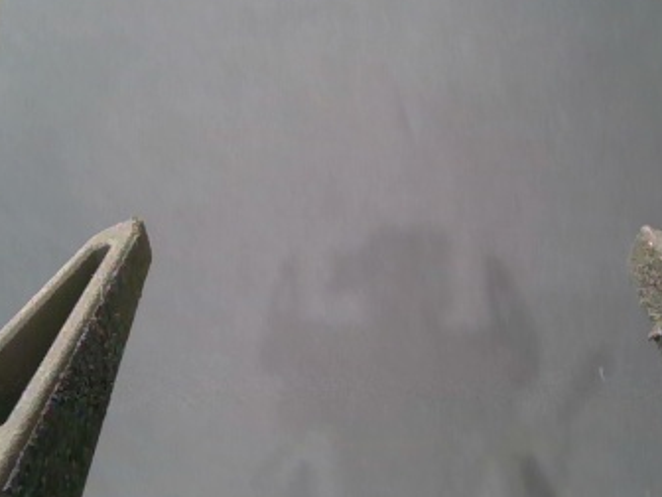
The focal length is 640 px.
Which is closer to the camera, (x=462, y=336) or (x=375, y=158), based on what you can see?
(x=462, y=336)

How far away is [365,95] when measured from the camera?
0.385 meters

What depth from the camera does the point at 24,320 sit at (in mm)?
93

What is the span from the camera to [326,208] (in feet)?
1.169

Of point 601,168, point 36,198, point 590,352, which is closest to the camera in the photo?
point 590,352

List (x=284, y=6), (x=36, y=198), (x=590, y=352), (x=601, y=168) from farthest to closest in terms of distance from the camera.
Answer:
(x=284, y=6) > (x=36, y=198) > (x=601, y=168) > (x=590, y=352)

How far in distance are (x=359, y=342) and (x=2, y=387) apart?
0.799 ft

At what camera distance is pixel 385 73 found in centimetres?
38.9

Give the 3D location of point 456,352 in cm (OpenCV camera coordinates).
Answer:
(6.1, 5.1, 31.2)

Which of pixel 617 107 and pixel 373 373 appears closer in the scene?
pixel 373 373

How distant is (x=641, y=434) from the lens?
28.3cm

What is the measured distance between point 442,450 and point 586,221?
0.455 ft

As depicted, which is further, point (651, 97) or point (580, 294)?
point (651, 97)

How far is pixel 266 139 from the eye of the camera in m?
0.382

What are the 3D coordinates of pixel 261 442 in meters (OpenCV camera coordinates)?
(-0.034, 0.094, 0.308)

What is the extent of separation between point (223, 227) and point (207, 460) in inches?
4.95

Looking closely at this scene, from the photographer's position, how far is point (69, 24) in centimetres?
44.9

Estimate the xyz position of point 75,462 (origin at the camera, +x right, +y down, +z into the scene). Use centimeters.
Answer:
(-3.5, 3.0, 8.8)

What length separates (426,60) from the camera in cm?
38.9

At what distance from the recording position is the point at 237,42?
0.418 meters

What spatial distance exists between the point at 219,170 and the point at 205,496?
0.180 metres

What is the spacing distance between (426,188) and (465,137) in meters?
0.039

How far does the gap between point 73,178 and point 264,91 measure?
12.8 centimetres
